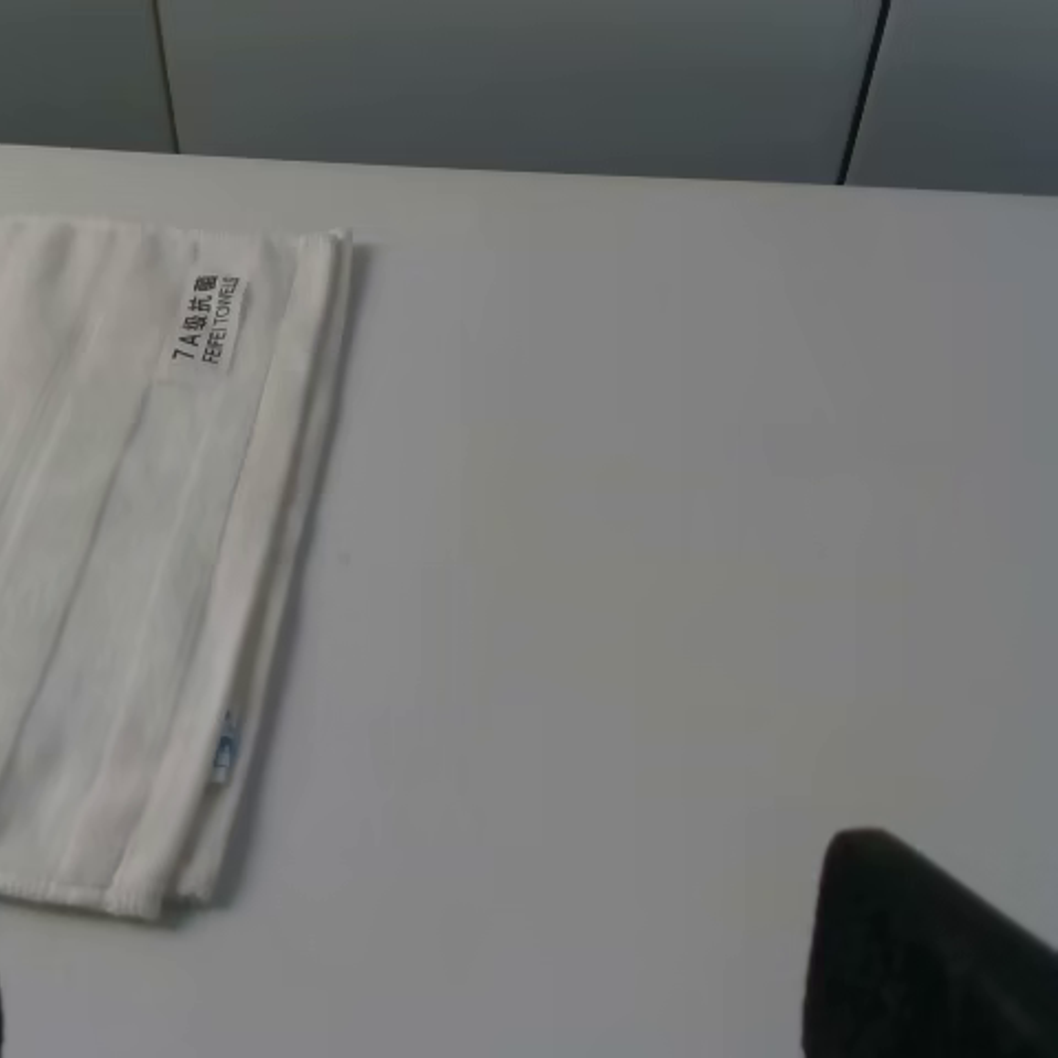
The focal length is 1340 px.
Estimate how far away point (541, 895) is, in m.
0.397
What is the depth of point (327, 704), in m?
0.442
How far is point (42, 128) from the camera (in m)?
0.811
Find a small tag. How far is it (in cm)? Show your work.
Pixel: (199, 351)
Edge pixels: (178, 320), (235, 335)
Span in pixels = sqrt((235 - 178)**2 + (335 - 320)**2) = 59 px
Real span ~ 2.6 cm
Distance from the camera = focal length * real span / span in pixels = 1340 * 2.6 / 59 = 59.1 cm
